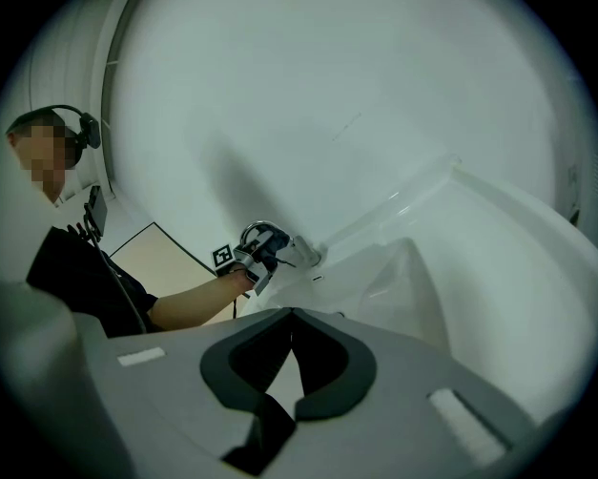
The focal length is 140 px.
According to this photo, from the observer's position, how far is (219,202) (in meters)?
0.57

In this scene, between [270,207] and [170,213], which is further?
[170,213]

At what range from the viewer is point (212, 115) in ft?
1.12

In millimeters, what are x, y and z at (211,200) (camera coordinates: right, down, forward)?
(-394, -173, 575)

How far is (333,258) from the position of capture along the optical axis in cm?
43.2

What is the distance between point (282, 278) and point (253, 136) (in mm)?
563

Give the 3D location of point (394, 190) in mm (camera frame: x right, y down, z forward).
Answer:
(260, -133, 341)

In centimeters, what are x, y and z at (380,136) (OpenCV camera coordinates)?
(19.8, -24.8, 27.9)

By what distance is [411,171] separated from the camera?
29.8 centimetres

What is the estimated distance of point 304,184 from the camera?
0.42 m

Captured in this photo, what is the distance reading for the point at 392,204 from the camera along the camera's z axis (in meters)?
0.35

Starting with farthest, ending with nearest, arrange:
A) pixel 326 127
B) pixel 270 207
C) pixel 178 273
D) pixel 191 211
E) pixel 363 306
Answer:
pixel 178 273 → pixel 191 211 → pixel 270 207 → pixel 363 306 → pixel 326 127

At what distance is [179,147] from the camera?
0.45m

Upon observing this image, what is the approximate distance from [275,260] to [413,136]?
0.49 metres

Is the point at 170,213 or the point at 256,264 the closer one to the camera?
the point at 256,264

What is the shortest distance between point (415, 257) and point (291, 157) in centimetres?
39.8

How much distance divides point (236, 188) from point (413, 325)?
2.175ft

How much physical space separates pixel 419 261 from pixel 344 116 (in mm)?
366

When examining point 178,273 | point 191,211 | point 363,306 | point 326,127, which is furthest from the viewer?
point 178,273

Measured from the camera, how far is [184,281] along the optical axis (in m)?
0.87

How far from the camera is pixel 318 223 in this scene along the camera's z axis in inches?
19.07

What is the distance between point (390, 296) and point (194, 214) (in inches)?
36.29
